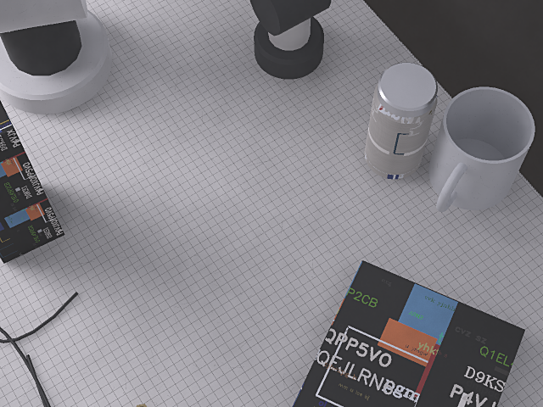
the mug at x=482, y=136 depth from viewpoint (mm):
966
the jar at x=400, y=119 distance to camera (mm):
854
the jar at x=400, y=119 ↔ the surface at x=72, y=97 distance (mm):
363
sensor-to-surface at x=326, y=259 distance (mm):
913
sensor-to-surface at x=11, y=54 distance (mm):
963
depth of the surface at x=72, y=97 (mm):
980
